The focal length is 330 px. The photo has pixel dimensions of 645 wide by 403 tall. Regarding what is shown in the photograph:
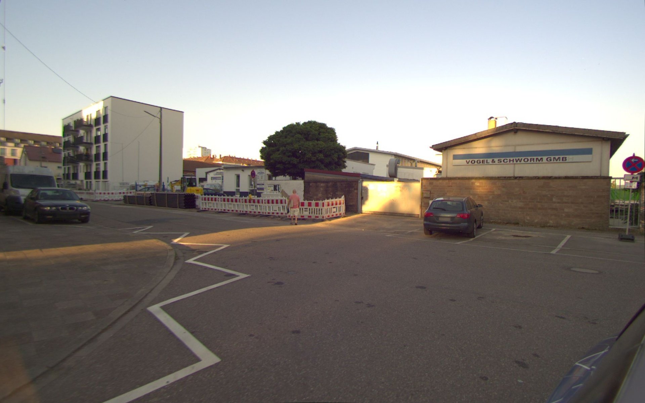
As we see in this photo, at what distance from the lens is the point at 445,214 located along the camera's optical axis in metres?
12.0

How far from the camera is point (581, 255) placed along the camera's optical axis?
335 inches

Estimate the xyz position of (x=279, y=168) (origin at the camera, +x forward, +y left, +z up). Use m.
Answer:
(28.53, 3.31, 2.40)

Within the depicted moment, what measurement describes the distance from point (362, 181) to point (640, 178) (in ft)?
42.5

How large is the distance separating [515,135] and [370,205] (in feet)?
28.6

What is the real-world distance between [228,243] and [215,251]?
953 millimetres

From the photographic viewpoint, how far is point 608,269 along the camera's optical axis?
21.8ft

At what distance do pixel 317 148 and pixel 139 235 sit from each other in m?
16.5

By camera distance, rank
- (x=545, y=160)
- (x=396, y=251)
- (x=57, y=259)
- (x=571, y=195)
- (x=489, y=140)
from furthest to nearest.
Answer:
(x=489, y=140)
(x=545, y=160)
(x=571, y=195)
(x=396, y=251)
(x=57, y=259)

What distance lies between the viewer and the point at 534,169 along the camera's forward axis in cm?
1591

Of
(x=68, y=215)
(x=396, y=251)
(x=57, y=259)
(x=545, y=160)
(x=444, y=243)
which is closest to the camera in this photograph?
(x=57, y=259)

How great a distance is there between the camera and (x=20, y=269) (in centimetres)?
573

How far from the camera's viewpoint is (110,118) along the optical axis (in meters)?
52.0

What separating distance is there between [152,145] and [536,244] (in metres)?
59.2

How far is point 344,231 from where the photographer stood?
42.5 ft

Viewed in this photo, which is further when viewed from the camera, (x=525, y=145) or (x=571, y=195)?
(x=525, y=145)

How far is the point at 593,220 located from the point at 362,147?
1354 inches

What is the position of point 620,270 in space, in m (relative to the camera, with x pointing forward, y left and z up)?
(6.61, -6.00, -1.38)

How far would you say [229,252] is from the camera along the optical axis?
825 cm

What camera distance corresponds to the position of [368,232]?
12.7 meters

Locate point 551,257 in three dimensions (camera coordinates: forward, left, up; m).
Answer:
(8.01, -5.60, -1.38)

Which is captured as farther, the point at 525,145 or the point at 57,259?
the point at 525,145
